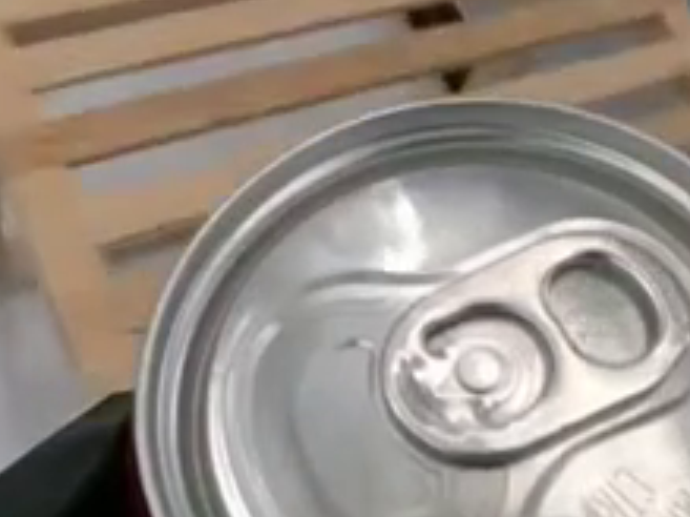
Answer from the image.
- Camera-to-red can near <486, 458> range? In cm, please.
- 8 centimetres.
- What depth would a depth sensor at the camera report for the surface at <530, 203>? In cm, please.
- 9 centimetres.
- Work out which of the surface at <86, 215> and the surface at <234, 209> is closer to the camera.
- The surface at <234, 209>.
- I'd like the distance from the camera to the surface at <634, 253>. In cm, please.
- 9 centimetres.
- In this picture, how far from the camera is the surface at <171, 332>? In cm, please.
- 9 centimetres.
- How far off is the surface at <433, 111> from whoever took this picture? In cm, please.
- 10 centimetres.
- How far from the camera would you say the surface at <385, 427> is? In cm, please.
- 8 centimetres.
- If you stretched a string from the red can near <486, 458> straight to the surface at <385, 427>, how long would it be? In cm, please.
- 1 centimetre.
